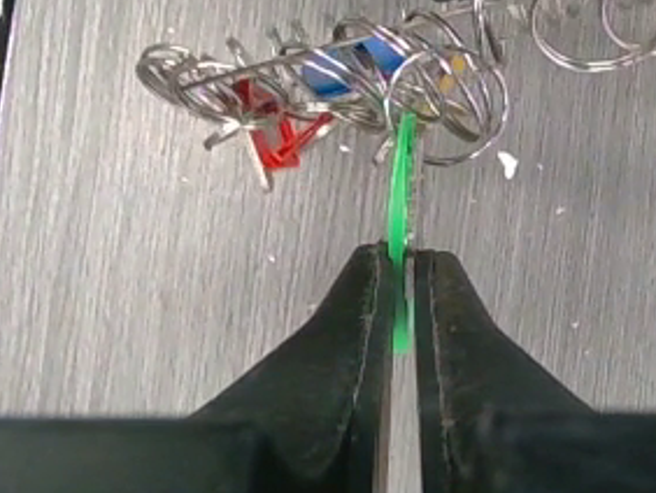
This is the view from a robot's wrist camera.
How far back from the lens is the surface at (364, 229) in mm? 350mm
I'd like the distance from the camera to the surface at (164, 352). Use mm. 355mm
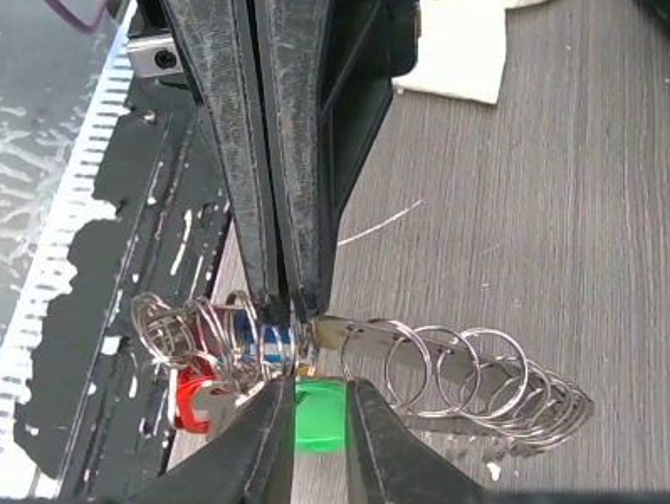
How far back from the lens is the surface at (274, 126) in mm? 127mm
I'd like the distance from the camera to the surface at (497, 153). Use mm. 467mm
